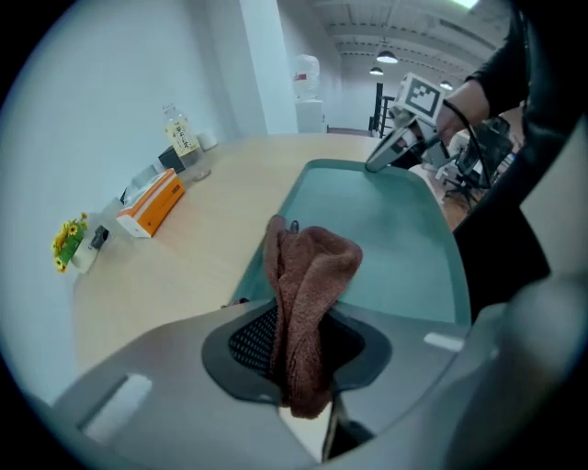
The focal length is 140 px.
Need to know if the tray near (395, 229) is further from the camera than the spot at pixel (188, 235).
No.

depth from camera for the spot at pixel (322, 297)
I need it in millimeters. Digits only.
95

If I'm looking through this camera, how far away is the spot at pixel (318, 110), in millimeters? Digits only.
1175

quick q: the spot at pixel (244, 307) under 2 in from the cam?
No.

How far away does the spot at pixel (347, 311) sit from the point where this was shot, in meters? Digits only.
0.081

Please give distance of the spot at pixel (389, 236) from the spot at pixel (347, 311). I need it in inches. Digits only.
5.1

